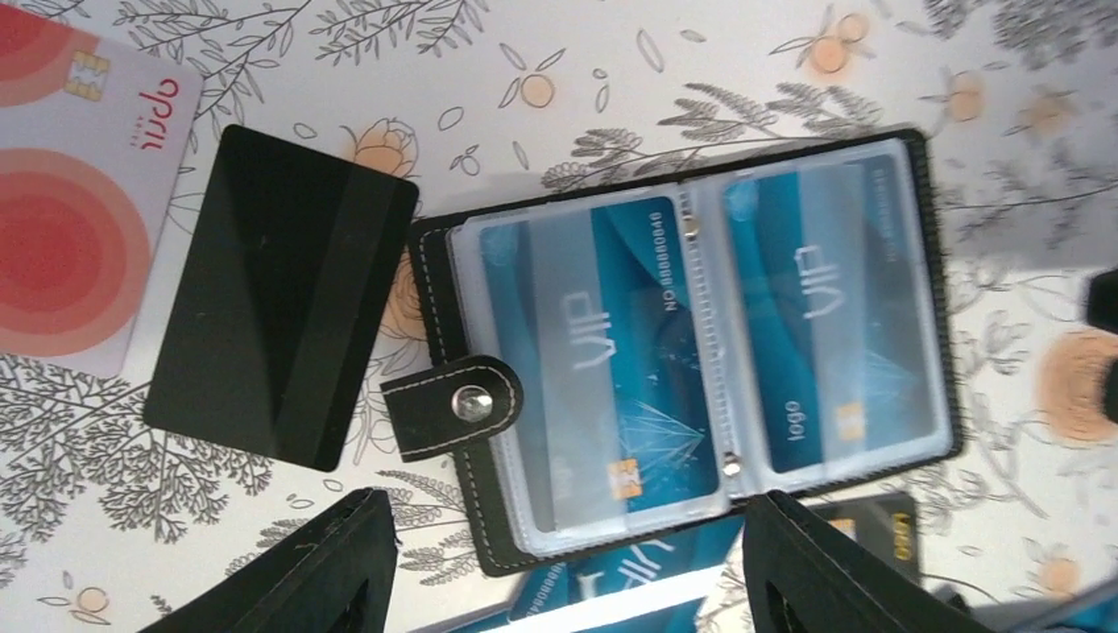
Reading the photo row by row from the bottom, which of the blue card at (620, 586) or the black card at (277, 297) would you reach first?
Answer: The blue card.
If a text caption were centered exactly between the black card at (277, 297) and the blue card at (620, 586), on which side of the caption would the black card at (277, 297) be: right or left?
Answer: Left.
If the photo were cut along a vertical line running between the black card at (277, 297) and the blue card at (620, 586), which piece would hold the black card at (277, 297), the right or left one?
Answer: Left.
